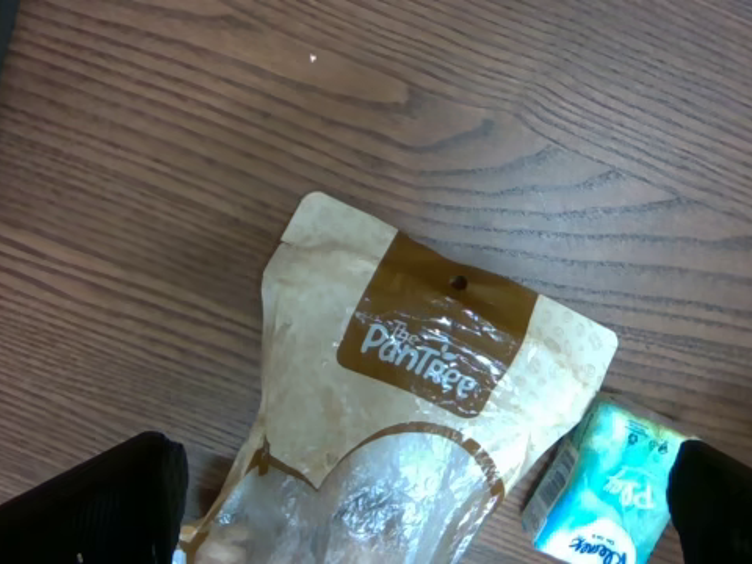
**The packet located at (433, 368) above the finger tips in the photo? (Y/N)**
Y.

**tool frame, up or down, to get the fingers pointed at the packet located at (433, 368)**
down

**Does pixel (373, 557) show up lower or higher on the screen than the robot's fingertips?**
Lower.

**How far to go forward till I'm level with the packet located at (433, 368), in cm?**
10.9

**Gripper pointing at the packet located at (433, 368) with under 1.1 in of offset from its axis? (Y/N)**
N.

